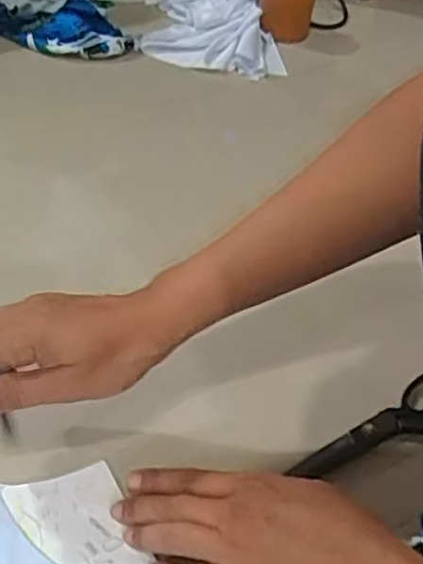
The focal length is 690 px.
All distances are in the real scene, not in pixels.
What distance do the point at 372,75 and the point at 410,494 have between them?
74.8 cm

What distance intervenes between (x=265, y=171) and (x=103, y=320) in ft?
2.31

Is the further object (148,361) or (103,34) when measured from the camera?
(103,34)

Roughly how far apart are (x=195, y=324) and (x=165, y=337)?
22mm

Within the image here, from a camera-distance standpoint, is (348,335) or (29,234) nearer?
(348,335)

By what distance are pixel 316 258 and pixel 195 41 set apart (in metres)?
0.67

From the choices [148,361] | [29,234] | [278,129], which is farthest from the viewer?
[278,129]

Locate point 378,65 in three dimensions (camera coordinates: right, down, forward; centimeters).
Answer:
(25.9, -33.8, 109.8)

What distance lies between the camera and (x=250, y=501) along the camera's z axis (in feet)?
1.43

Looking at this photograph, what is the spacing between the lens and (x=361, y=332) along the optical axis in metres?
0.63

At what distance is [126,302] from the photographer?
1.505 feet

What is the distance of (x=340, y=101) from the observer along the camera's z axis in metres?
1.08

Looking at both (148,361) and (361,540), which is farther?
(148,361)

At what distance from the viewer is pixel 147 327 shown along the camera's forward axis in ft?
1.45

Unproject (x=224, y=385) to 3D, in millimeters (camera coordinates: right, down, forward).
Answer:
(10, 88, 582)

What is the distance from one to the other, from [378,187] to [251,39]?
0.68 metres

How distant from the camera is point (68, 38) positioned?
0.97 metres

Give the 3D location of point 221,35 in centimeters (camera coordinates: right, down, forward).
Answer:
(1.3, -36.6, 103.0)

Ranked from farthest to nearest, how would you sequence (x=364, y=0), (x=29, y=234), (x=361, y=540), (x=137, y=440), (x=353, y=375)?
(x=364, y=0), (x=29, y=234), (x=353, y=375), (x=137, y=440), (x=361, y=540)

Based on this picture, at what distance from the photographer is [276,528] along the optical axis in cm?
41.3

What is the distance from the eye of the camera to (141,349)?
0.45m

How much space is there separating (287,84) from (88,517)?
2.422ft

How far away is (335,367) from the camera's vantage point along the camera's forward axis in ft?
2.00
